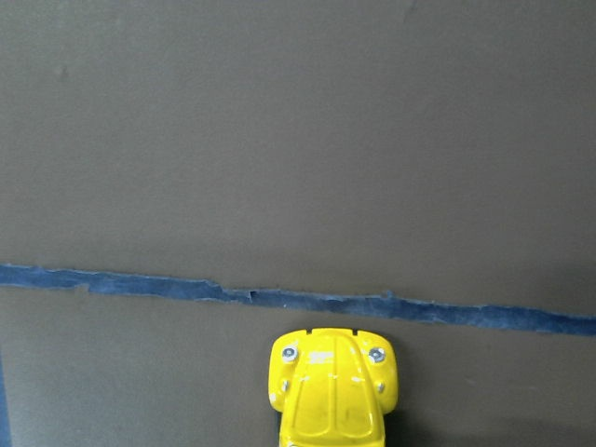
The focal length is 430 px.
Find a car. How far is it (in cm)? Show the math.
Position in the image: (331, 374)
Endpoints: (268, 387), (398, 387)
Size in pixels = 398 − 268 = 130 px
Real size ≈ 4.7 cm
Distance from the camera = focal length × real size / size in pixels = 430 × 4.7 / 130 = 15.5 cm
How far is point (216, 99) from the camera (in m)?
0.16
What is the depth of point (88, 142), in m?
0.17
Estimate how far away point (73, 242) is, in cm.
17.5
